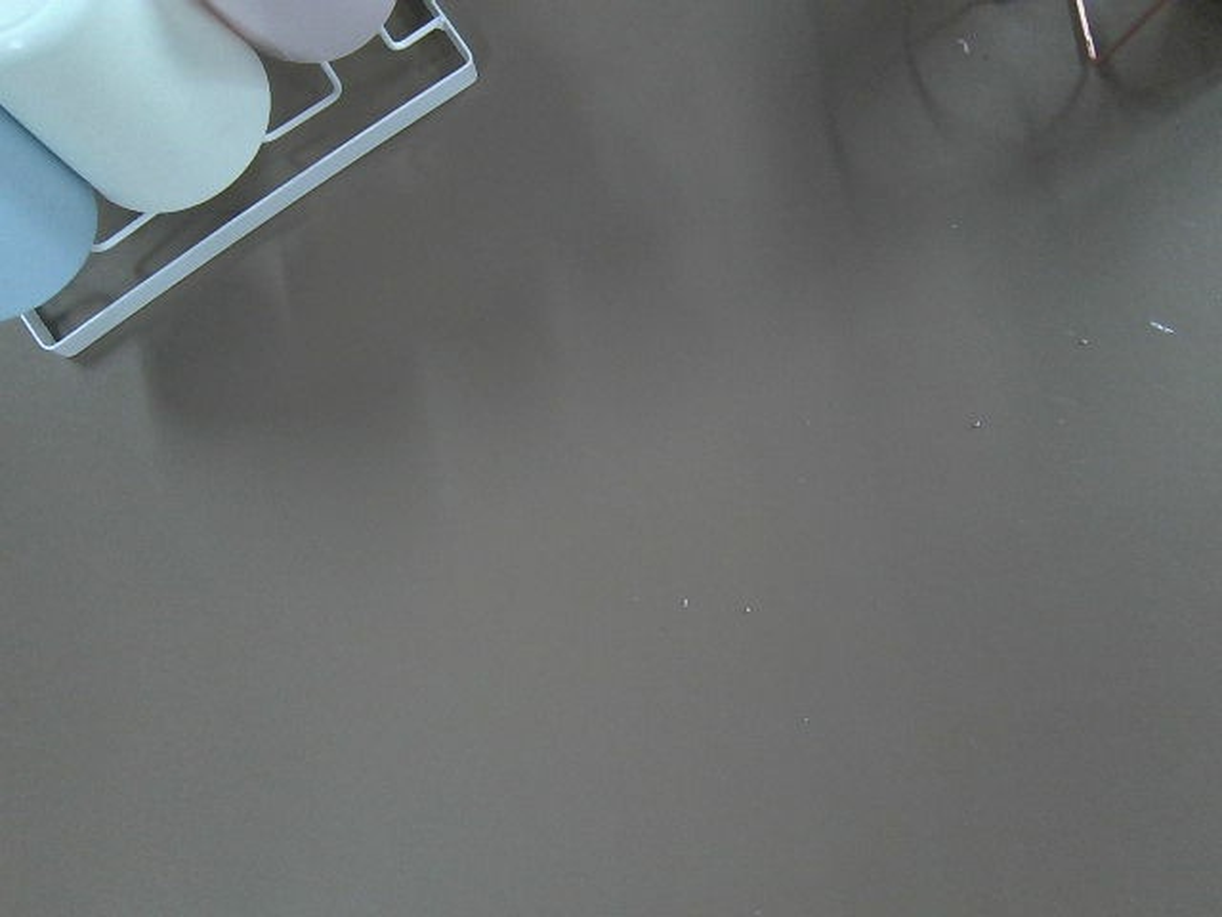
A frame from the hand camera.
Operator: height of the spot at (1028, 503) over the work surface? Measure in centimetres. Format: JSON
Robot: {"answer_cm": 0.0}
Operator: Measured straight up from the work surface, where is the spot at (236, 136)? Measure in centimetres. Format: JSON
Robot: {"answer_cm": 9.4}
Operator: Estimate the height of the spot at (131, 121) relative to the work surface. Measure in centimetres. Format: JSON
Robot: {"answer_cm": 12.3}
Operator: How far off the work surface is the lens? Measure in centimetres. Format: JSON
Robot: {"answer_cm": 38.8}
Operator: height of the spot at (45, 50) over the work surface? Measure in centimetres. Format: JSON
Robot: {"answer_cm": 15.2}
